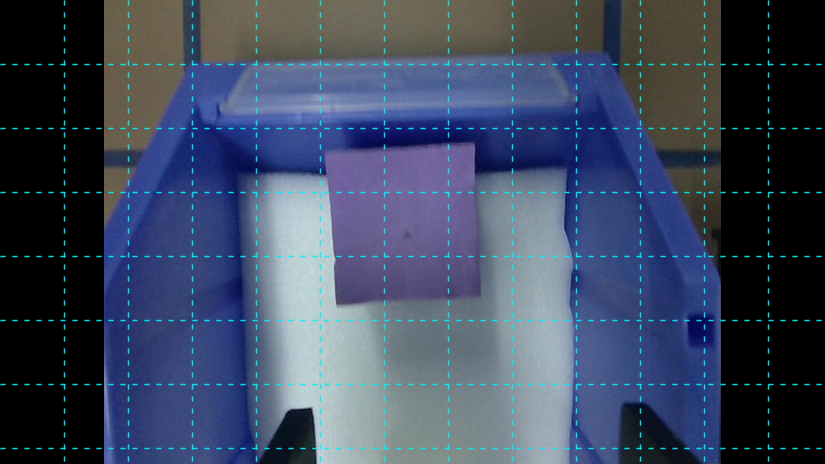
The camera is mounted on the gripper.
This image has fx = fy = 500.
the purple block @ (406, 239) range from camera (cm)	20.3
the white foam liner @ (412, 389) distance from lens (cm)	26.4
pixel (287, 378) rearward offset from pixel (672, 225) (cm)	9.9
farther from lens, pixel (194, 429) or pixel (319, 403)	pixel (319, 403)
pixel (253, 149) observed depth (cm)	24.4
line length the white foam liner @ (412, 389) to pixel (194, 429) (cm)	10.6
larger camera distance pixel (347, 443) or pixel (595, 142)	pixel (347, 443)
